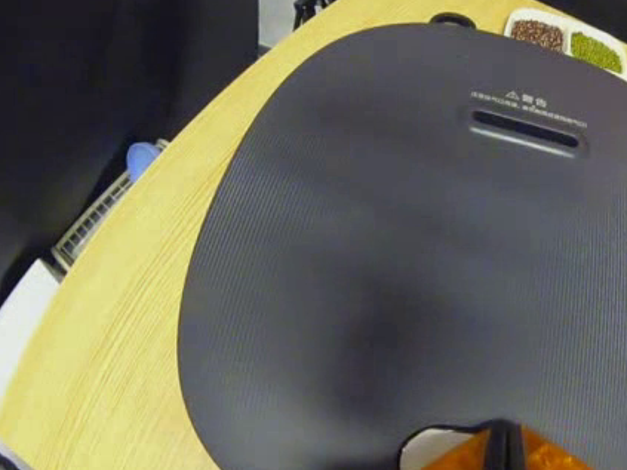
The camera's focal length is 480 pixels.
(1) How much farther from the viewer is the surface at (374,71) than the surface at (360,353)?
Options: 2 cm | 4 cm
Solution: 4 cm
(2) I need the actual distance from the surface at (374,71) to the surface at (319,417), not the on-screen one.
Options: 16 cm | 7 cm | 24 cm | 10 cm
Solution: 16 cm
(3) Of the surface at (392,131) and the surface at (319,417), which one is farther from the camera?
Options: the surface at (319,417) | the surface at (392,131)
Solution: the surface at (392,131)
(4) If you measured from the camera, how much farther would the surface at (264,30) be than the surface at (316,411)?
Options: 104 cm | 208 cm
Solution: 104 cm
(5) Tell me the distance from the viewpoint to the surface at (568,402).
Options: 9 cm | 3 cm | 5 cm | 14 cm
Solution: 14 cm
